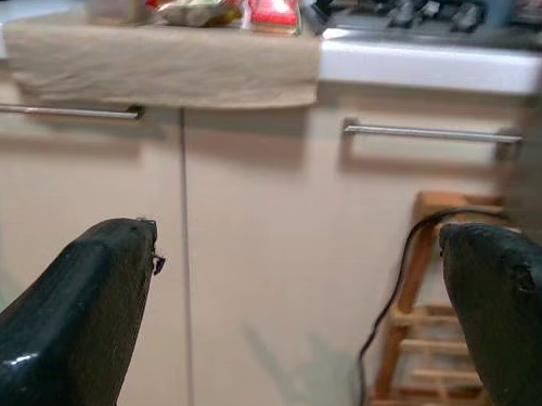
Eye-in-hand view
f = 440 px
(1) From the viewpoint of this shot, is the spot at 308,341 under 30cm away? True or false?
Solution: False
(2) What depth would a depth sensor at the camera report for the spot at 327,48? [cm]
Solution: 44.8cm
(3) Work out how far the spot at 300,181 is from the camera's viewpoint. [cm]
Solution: 53.9cm
